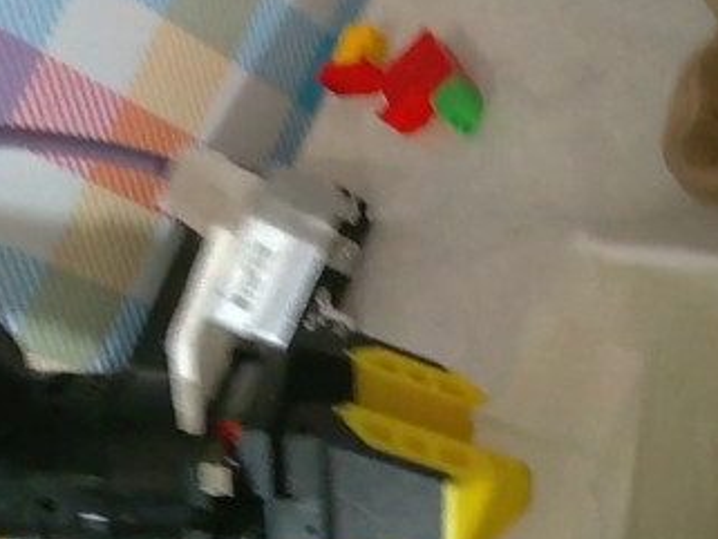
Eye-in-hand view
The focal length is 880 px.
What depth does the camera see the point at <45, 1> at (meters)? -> Approximately 0.777 m.
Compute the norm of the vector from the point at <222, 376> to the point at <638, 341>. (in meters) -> Approximately 0.142 m.
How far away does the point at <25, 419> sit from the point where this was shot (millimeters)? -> Approximately 259 mm.
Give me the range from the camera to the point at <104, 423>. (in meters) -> Approximately 0.268 m.
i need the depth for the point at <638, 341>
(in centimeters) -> Approximately 30.1 cm.
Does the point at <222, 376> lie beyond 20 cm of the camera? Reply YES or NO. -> YES.
